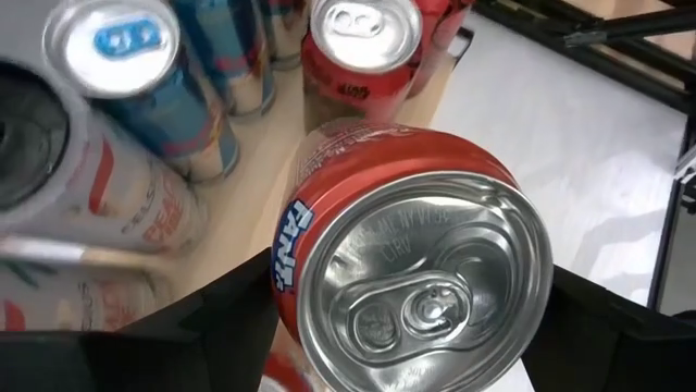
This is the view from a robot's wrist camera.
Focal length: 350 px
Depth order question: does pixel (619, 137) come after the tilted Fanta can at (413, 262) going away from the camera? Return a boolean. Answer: true
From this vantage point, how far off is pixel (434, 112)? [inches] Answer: approx. 11.8 in
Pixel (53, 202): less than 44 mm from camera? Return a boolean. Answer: false
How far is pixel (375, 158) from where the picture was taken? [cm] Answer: approx. 7.3 cm
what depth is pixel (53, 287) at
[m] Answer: approx. 0.131 m
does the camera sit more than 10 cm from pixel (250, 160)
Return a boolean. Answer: true
